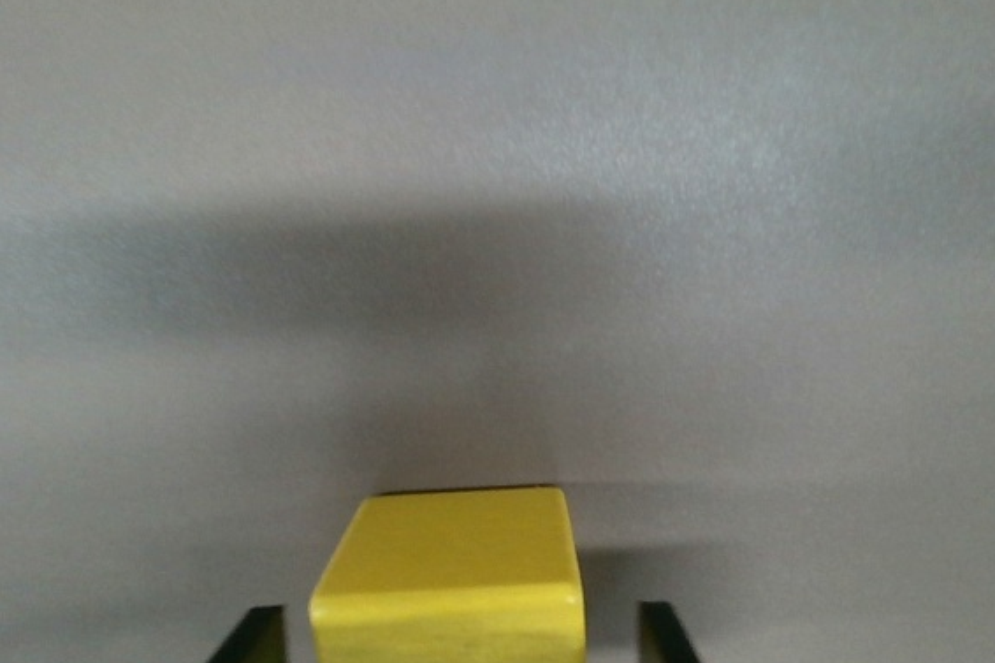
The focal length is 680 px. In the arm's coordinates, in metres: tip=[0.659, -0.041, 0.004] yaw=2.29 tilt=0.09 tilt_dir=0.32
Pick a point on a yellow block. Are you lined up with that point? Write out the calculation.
Yellow block: at (452, 656)
Spot straight below the gripper: (462, 623)
Offset right in the picture ≈ 0.002 m
Offset up in the picture ≈ 0.016 m (measured in the arm's xy plane; from this camera angle, the point appears below the landing spot)
Picture right, in the arm's axes = (cos(yaw), sin(yaw)) = (cos(2.29), sin(2.29)) = (-0.659, 0.752)
Picture up, in the arm's axes = (-sin(yaw), cos(yaw)) = (-0.752, -0.659)
Move = offset right × picture right + offset up × picture up = 0.002 × (-0.659, 0.752) + 0.016 × (-0.752, -0.659) = (-0.013, -0.009) m
Target = tip + move = (0.659, -0.041) + (-0.013, -0.009) = (0.646, -0.050) m
Distance to move = √((-0.013)² + (-0.009)²) = 0.016 m
Lined up (within 0.02 m)? 0.016 < 0.02, so yes
